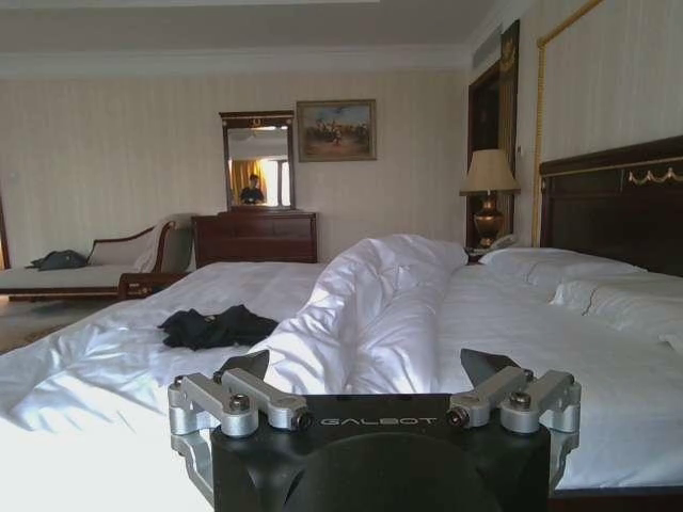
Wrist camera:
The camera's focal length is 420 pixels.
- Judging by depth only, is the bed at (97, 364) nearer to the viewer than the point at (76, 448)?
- No
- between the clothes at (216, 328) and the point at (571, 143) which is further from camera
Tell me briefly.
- The more distant is the point at (571, 143).
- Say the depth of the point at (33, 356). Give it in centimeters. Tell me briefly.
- Looks like 100.4 cm.
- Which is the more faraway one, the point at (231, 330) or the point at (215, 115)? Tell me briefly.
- The point at (215, 115) is the more distant one.
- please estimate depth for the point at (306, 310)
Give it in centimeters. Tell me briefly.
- Its depth is about 76.3 cm.
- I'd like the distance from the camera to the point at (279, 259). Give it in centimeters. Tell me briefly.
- It's roughly 391.2 cm from the lens.
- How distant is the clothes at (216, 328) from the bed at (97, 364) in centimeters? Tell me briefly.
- Somewhere around 28.0 cm.
